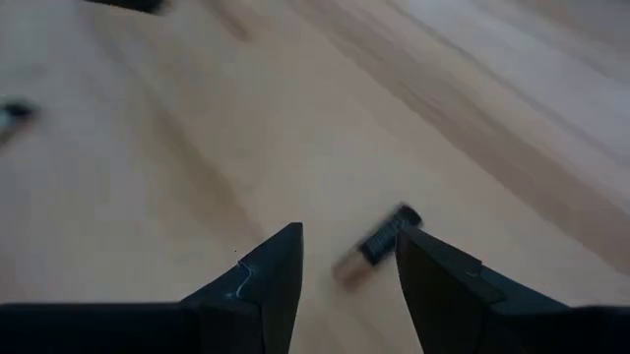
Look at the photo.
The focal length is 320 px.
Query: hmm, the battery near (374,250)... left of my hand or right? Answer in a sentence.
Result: To line up with the battery near (374,250), the gripper must shift right.
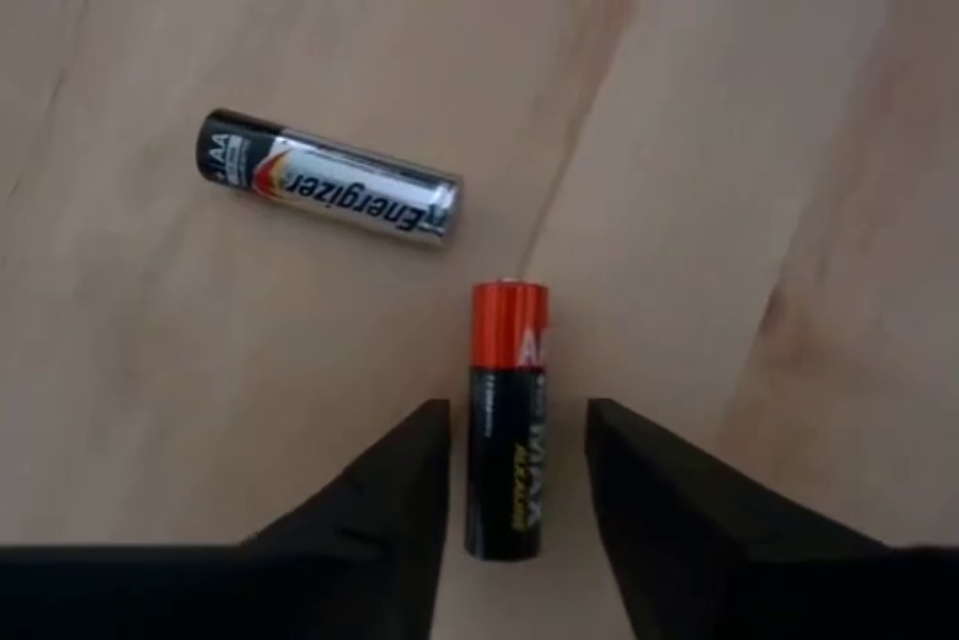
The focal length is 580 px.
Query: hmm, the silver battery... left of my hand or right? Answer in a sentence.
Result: To line up with the silver battery, the gripper must shift left.
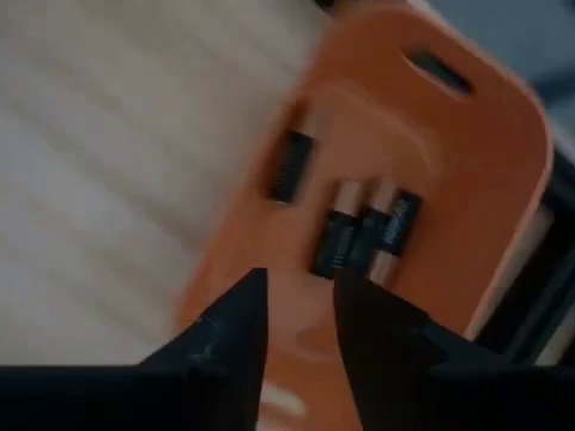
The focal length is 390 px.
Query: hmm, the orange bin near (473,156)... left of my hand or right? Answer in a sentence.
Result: To line up with the orange bin near (473,156), the gripper must shift right.
